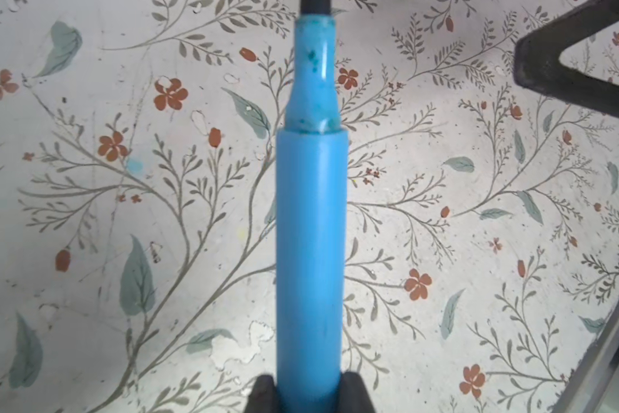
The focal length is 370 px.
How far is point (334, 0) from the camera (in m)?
0.238
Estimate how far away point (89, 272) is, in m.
0.160
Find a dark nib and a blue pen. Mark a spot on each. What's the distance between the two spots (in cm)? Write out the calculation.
Dark nib: at (315, 4), depth ≈ 7.1 cm
Blue pen: at (311, 141), depth ≈ 7.1 cm
Gap in the image plane ≈ 2.4 cm
Depth gap = 7.1 - 7.1 = 0.0 cm
Straight-line distance = √(gap in the image plane² + depth gap²) = √(2.4² + 0.0²) = 2.4 cm
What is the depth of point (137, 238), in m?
0.170
